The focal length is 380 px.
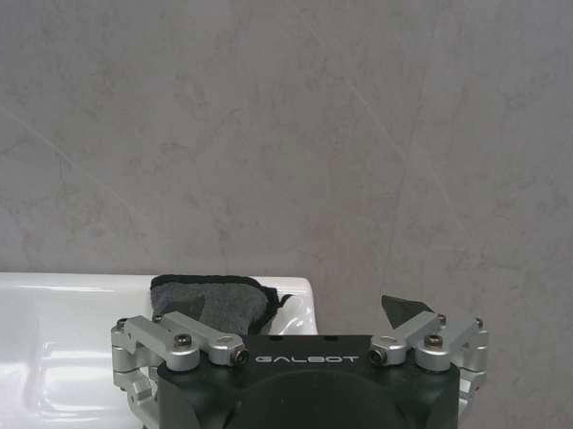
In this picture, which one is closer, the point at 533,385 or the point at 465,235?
the point at 465,235

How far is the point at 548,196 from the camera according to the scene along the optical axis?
1.187 feet

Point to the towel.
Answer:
(209, 305)

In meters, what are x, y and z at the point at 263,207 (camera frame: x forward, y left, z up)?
(0.313, 0.020, 0.006)

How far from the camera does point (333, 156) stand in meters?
0.310

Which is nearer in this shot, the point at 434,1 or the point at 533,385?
the point at 434,1

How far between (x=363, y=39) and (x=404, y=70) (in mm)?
41

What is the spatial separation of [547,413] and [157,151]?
1.772 ft

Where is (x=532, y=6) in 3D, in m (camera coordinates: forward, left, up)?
(0.301, -0.195, 0.166)

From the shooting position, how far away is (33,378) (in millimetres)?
267

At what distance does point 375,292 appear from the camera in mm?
362

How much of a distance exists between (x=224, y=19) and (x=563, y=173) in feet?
1.097

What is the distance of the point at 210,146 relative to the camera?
289 millimetres

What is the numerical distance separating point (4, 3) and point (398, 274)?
0.370m

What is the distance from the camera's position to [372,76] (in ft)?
0.971

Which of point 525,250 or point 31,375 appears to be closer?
point 31,375

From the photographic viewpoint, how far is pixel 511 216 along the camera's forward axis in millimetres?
362

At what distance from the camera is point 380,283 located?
359 mm
